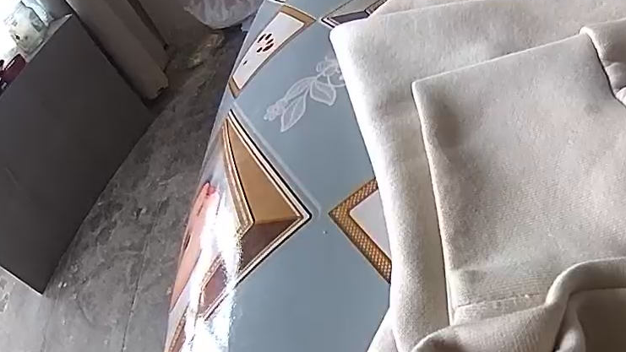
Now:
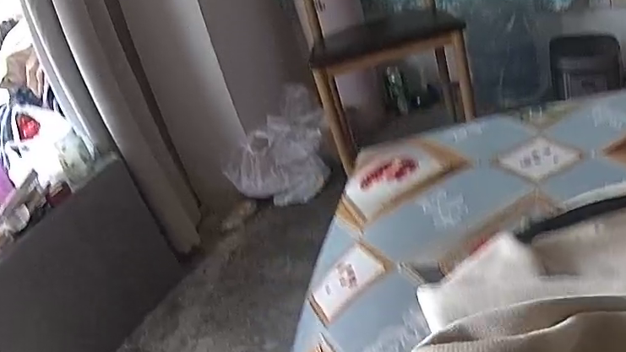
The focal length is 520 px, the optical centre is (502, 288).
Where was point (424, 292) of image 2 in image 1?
[340, 30]
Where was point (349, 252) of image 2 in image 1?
[271, 22]
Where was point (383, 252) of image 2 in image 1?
[306, 11]
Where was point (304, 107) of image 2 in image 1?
out of view
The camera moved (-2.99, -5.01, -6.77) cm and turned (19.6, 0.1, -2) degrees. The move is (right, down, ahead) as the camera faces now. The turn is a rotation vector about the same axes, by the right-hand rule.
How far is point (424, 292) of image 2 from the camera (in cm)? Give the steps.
Same point in image 1: (340, 30)
Lens distortion: too large to triangulate
Depth ≈ 32.4 cm
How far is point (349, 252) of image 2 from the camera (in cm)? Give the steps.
Same point in image 1: (271, 22)
Lens distortion: too large to triangulate
Depth ≈ 41.3 cm
